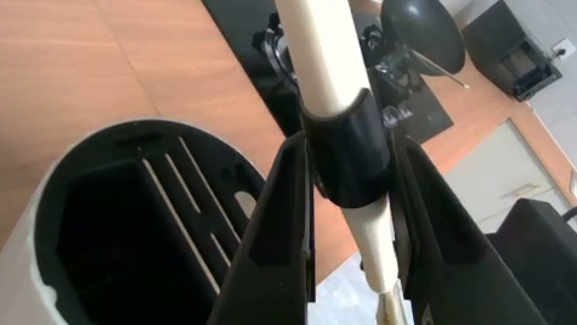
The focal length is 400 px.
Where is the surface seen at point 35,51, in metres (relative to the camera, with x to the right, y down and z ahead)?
(-0.250, -0.110, 0.408)

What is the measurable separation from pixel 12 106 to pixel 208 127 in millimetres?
203

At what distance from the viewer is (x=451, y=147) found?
96.4 cm

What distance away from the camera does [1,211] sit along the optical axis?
0.33 meters

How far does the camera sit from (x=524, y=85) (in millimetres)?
1518

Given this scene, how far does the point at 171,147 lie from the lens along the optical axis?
21.3 centimetres

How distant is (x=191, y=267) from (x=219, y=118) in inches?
14.06

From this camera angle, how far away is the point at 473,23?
152.0 cm

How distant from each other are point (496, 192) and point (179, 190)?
166.6 centimetres

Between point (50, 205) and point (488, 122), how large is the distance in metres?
1.34

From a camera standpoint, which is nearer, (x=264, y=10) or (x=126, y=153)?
(x=126, y=153)

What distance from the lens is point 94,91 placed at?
43.0 centimetres

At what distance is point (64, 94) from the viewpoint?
0.41m

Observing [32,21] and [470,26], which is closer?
[32,21]

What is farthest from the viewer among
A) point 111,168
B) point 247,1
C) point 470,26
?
point 470,26

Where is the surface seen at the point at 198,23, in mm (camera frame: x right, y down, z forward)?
(-132, -207, 597)

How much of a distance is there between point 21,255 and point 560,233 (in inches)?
9.23

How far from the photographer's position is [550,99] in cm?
166.1

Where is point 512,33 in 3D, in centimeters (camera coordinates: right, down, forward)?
(85.6, -49.4, 142.3)

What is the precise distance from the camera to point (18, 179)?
0.34 meters

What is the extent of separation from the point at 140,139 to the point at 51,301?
8.1 centimetres

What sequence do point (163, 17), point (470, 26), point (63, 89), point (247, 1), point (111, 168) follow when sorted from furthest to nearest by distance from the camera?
point (470, 26), point (247, 1), point (163, 17), point (63, 89), point (111, 168)

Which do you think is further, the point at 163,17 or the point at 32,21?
the point at 163,17
